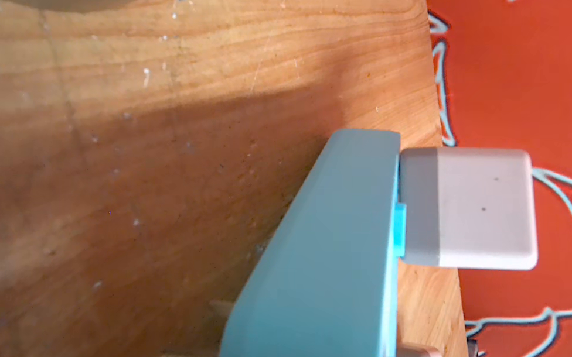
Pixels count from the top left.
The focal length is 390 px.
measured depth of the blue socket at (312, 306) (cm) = 8.3
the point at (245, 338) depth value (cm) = 7.8
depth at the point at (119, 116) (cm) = 9.4
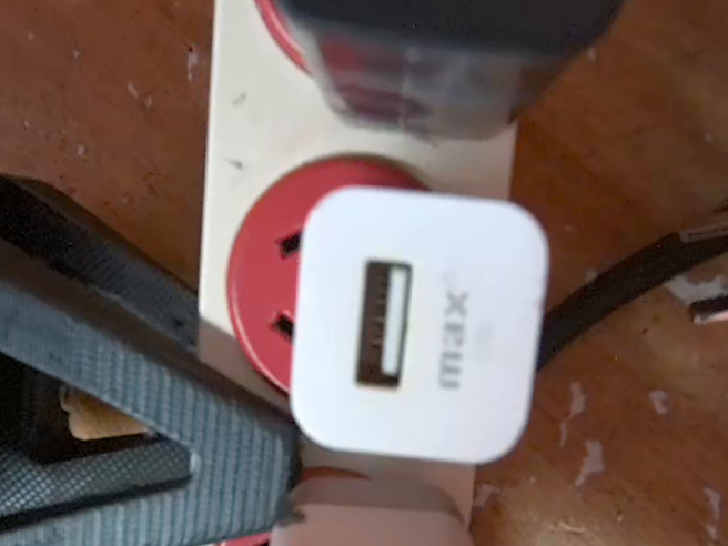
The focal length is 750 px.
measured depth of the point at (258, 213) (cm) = 11.1
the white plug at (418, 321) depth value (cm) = 8.2
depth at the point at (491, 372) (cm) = 8.2
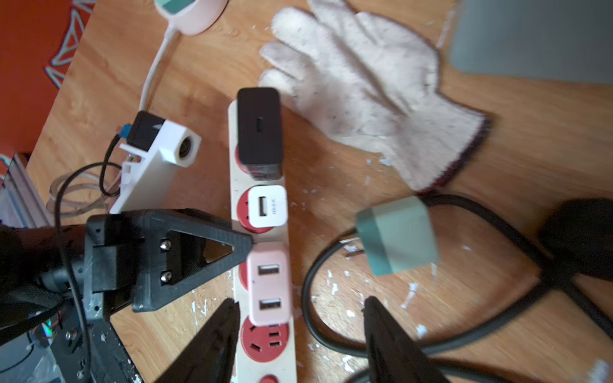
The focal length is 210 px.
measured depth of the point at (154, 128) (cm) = 18.1
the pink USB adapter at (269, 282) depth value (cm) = 12.7
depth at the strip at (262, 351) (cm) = 15.1
